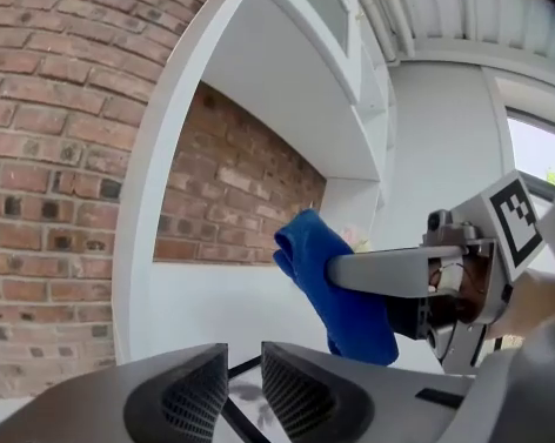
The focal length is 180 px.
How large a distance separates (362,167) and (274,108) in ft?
1.211

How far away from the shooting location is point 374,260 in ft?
0.396

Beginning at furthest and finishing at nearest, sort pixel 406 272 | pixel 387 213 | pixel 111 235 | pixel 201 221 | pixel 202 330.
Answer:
pixel 387 213 > pixel 201 221 > pixel 111 235 > pixel 202 330 > pixel 406 272

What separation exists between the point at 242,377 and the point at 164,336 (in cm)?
13.9

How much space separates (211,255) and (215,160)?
27.7 cm

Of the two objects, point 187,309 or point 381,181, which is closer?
point 187,309

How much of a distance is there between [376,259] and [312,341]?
0.993 feet

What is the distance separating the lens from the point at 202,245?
1.543 ft

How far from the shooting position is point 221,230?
515 mm

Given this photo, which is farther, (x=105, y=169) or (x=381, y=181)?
(x=381, y=181)

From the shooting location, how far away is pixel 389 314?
0.419 feet

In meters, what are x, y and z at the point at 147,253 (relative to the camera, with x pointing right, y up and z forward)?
(-0.094, -0.021, 0.107)

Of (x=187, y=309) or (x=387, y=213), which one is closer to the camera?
(x=187, y=309)

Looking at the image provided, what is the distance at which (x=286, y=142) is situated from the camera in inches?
27.03

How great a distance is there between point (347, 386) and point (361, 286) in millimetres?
87

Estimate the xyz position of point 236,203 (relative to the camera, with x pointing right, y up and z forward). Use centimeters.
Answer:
(-12.5, 5.7, 54.8)

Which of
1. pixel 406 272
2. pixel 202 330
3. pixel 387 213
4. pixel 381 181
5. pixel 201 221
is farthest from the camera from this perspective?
pixel 387 213

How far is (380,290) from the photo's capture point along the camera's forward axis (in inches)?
4.50

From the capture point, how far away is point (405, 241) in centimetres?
104.6

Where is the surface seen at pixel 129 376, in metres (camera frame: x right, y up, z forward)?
(-0.059, -0.063, 0.040)

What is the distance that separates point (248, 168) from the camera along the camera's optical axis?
0.564 meters

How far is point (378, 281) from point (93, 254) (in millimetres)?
479

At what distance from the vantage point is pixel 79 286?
22.1 cm
